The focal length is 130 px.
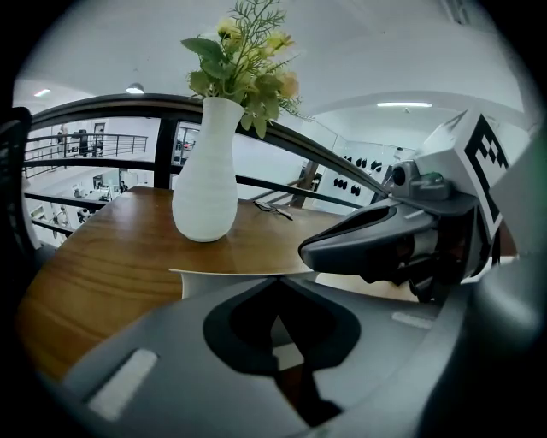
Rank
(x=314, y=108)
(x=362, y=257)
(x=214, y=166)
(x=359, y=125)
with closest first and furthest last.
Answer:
(x=362, y=257) < (x=214, y=166) < (x=314, y=108) < (x=359, y=125)

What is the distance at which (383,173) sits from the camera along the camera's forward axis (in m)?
2.506

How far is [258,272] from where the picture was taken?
17.1cm

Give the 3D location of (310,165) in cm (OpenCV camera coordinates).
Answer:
(64.1, -92.0, 216.7)

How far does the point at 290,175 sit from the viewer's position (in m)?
2.507

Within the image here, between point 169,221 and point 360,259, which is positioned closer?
point 360,259

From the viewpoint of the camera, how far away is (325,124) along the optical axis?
115.05 inches

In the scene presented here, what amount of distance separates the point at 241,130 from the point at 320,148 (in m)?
0.344

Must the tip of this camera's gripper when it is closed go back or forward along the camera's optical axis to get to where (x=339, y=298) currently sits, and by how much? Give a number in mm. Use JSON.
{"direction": "back", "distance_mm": 49}

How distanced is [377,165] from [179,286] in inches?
155.60

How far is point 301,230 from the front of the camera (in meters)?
0.340

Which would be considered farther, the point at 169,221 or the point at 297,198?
the point at 297,198

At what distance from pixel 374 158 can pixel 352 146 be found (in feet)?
2.815

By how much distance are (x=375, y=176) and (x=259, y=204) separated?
360.6 centimetres

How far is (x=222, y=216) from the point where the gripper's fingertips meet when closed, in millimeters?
123

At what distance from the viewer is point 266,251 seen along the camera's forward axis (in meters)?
0.219

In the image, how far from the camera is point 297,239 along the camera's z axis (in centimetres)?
29.1

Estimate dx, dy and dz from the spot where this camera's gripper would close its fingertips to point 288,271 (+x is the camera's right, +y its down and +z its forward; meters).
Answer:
(0.013, 0.032, 0.080)

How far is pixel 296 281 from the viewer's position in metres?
0.093

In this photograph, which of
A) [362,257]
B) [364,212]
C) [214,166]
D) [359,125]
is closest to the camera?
[362,257]

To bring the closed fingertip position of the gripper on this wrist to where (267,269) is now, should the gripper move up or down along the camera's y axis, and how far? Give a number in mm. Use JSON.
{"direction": "down", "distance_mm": 25}

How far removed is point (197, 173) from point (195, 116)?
0.338 meters

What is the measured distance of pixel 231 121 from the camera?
5.52 inches

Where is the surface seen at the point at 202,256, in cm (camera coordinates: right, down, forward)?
(-10.2, 5.6, 16.4)

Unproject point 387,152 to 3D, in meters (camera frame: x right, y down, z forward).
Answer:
(2.775, -1.582, 2.367)

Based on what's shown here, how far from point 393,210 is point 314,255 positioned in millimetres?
75
